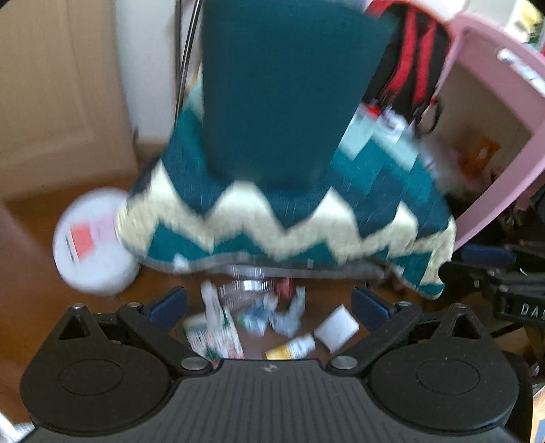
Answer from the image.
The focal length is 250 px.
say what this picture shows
A black two-fingered gripper is over a floor scattered with small bits of litter, with a dark bin standing beyond them.
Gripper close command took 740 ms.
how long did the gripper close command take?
740 ms
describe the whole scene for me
A black gripper reaches in from the bottom over a brown floor with small scraps lying on it. Behind them is a teal and cream patterned fabric with a dark bin in front of the far wall. A white round object sits on the left, and there's a pink frame and a red and black strap on the right.
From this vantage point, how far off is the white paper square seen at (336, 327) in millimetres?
roughly 676mm
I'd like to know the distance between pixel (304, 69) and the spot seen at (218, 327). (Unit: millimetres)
roughly 578mm
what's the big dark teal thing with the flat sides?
It looks like a trash bin.
